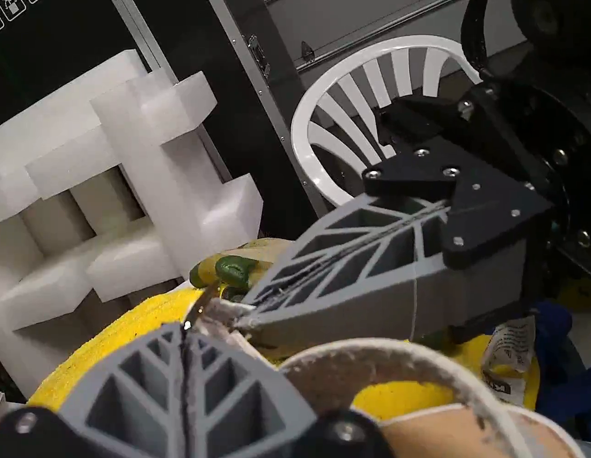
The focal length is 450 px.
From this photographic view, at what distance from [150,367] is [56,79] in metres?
1.193

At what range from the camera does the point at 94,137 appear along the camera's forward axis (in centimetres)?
78.6

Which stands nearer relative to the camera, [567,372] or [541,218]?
[541,218]

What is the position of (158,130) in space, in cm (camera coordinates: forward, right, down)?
(78.6, -24.1, -18.1)

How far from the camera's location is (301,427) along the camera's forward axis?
3.06 inches

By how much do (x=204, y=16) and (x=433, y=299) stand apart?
1.006 m

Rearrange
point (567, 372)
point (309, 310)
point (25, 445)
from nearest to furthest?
point (25, 445) → point (309, 310) → point (567, 372)

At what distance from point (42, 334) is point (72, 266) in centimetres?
24.0

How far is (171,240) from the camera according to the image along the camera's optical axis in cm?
86.3

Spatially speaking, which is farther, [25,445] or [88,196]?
[88,196]

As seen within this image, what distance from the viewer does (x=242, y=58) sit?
102.6cm

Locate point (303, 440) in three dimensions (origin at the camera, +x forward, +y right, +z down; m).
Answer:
(0.072, 0.002, 0.034)

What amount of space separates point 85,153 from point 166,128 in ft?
0.567

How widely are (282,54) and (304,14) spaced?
1.561 meters

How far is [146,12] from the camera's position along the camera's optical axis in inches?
38.28

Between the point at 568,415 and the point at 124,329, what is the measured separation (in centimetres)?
29.1

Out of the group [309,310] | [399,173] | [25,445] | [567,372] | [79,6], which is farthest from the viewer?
[79,6]

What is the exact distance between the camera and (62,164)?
2.652ft

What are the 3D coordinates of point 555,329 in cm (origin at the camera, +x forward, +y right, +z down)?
(26.2, 14.7, 5.6)

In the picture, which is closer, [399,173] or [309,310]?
[309,310]

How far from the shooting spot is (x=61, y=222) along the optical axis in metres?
1.122

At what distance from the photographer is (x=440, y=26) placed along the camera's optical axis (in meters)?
2.919

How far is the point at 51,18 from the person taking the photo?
0.972 metres
